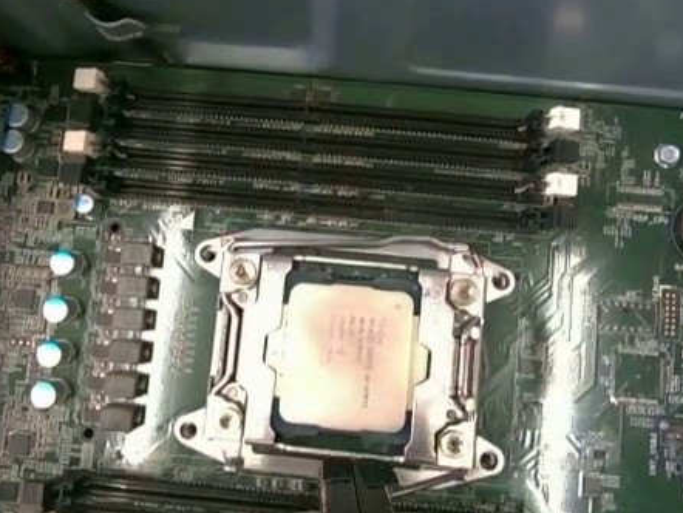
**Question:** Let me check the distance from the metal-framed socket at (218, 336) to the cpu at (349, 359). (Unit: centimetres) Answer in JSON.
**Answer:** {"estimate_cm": 4.2}

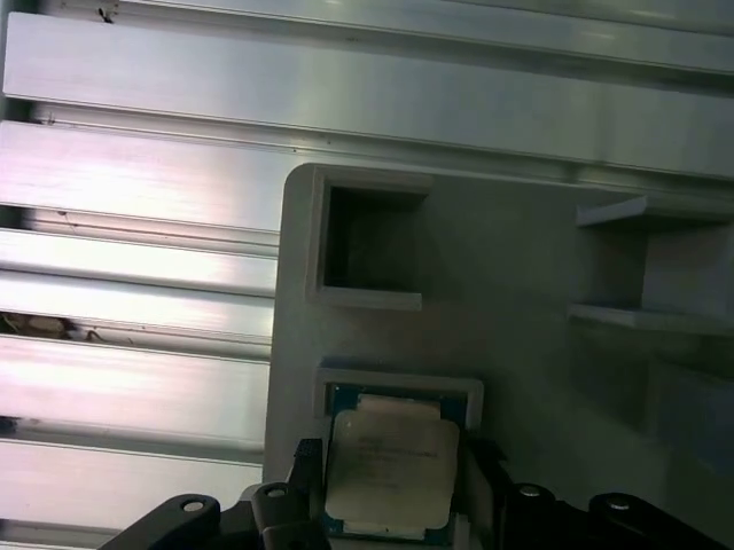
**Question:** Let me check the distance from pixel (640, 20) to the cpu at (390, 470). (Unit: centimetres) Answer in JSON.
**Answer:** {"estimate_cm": 18.9}

